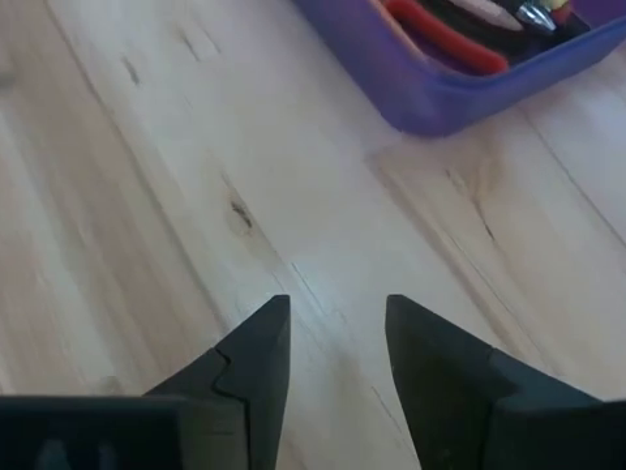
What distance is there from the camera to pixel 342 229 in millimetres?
154

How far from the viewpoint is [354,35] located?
161 mm

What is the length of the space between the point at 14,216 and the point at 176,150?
0.06 meters

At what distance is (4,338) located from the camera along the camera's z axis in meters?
0.12

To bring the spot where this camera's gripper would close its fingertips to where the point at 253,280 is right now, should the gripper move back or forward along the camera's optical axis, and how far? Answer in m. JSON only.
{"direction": "forward", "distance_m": 0.033}

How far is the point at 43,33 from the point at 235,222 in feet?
0.38

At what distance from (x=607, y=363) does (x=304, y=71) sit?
15.8 centimetres

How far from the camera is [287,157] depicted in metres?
0.16

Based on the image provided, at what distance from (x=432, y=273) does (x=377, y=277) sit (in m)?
0.02

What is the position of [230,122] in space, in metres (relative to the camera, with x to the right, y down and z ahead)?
(-0.033, -0.044, 0.165)

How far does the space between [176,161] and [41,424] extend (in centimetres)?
13.1

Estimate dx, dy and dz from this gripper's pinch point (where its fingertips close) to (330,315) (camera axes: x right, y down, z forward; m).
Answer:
(-0.001, 0.008, 0.032)

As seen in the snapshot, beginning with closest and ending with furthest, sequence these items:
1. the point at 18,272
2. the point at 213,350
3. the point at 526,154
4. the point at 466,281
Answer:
the point at 213,350, the point at 18,272, the point at 466,281, the point at 526,154

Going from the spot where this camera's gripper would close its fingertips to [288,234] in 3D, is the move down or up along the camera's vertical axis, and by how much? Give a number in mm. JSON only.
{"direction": "up", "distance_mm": 19}

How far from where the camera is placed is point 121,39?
174 millimetres

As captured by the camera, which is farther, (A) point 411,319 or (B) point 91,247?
(B) point 91,247

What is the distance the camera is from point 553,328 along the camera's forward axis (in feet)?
0.49

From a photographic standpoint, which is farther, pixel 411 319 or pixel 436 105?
pixel 436 105

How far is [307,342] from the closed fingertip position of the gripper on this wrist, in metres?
0.03

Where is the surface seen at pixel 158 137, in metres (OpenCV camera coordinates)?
(-0.058, -0.037, 0.158)

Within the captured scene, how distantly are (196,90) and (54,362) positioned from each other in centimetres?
11.0

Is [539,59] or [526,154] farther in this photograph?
[526,154]

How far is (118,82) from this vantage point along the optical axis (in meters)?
0.17

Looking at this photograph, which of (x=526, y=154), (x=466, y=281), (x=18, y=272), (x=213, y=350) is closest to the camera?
(x=213, y=350)

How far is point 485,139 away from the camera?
180 mm

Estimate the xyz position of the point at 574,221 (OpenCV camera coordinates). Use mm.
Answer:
(103, -5, 170)

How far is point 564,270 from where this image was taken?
0.16m
